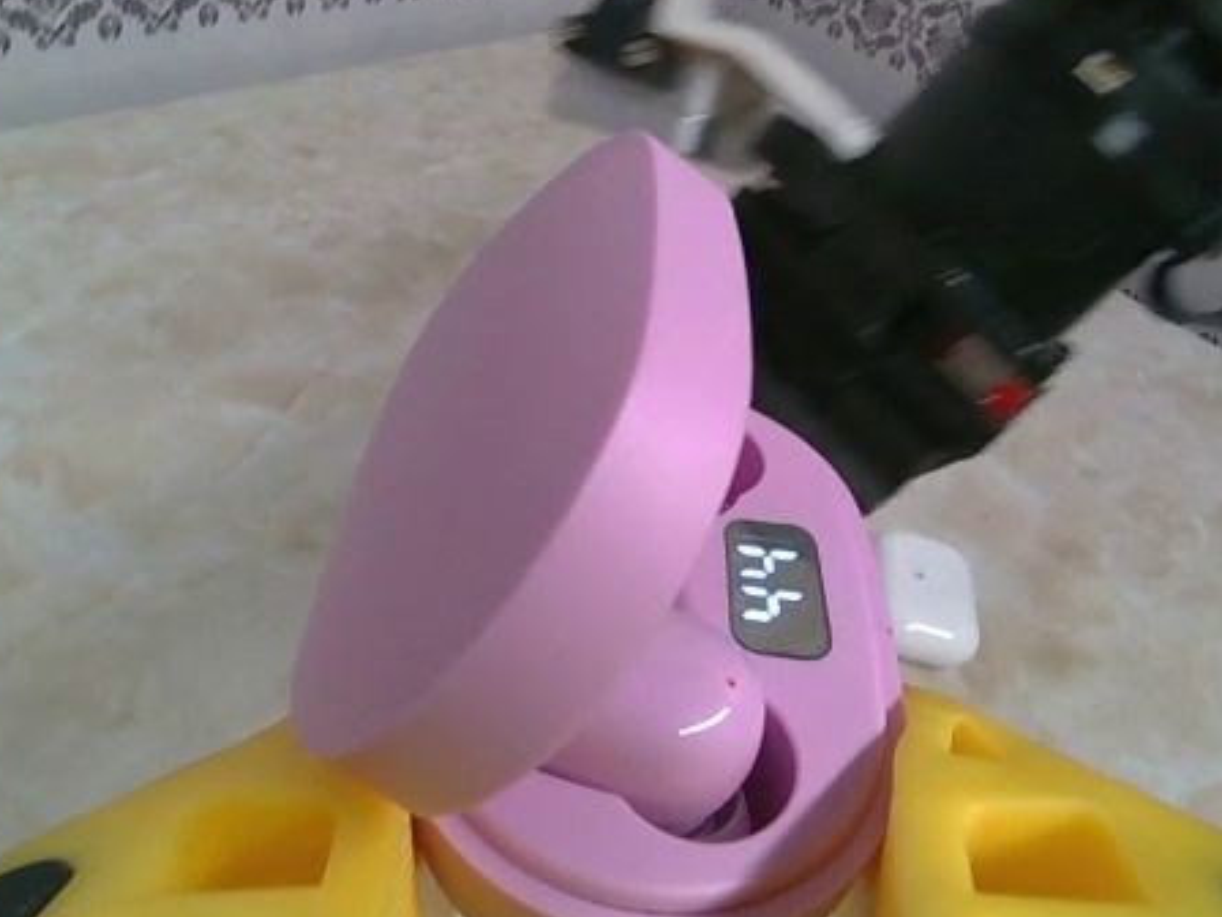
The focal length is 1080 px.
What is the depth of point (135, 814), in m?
0.067
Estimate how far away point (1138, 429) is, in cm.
57.8
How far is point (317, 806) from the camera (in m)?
0.069
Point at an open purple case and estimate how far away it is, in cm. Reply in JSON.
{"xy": [576, 519], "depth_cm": 5.5}
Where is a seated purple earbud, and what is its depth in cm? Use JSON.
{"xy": [699, 743], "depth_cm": 7.3}
